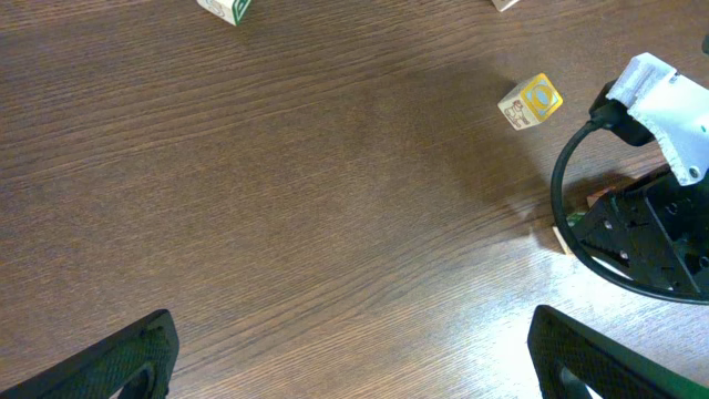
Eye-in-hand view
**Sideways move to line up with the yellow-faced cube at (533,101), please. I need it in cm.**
right by 14.2

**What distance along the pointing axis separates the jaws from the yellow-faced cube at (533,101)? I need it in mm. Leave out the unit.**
222

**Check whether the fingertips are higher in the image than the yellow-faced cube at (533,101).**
no

